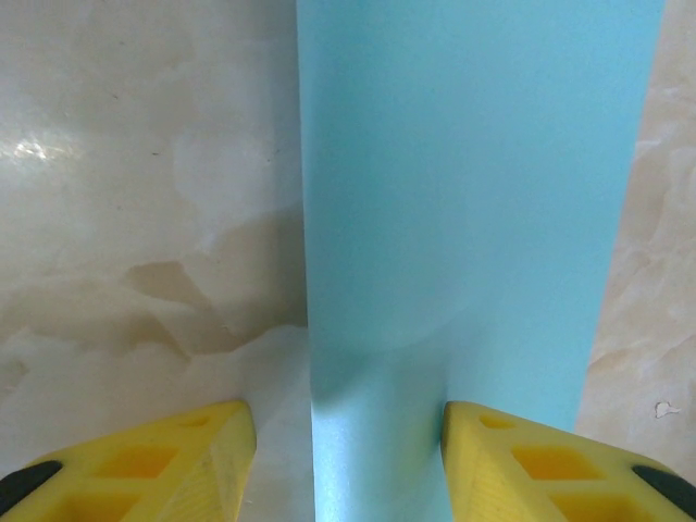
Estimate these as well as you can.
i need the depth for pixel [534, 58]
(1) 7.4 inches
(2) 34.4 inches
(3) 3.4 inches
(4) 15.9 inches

(3) 3.4 inches

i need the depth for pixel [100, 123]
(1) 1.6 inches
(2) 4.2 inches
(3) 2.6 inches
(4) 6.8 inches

(3) 2.6 inches

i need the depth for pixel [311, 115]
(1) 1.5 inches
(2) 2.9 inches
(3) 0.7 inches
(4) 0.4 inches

(2) 2.9 inches

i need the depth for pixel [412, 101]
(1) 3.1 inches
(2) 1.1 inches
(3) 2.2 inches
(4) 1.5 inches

(1) 3.1 inches

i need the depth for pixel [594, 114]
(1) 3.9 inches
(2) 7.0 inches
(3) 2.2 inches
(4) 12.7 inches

(1) 3.9 inches

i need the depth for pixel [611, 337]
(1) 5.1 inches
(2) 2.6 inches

(1) 5.1 inches

